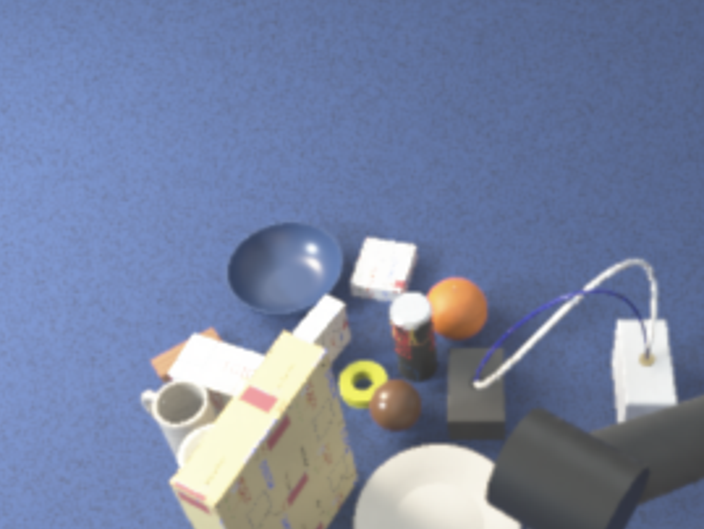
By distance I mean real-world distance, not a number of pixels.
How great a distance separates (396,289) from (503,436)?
266mm

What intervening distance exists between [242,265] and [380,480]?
0.403 meters

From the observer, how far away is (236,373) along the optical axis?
136.8 cm

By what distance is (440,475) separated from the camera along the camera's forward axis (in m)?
1.317

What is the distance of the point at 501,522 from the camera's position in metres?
1.263

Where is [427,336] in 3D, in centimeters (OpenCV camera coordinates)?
(9.5, 9.1, 134.2)

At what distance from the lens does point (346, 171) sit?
1676 mm

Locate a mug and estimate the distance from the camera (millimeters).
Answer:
(179,409), 1379 millimeters

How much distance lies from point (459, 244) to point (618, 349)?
0.324 m

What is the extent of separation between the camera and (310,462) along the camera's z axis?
118.4 cm

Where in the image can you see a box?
(383, 271)

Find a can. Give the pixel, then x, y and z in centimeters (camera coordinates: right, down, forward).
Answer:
(414, 336), at (7.8, 9.0, 133.0)

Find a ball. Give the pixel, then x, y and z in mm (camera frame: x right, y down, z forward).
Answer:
[396,404], at (55, 174, 1326)

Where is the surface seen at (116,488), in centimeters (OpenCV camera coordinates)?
(-29.8, 28.4, 137.1)

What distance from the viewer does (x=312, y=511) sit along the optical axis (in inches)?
48.93

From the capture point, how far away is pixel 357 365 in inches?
55.98

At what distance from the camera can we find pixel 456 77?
70.29 inches
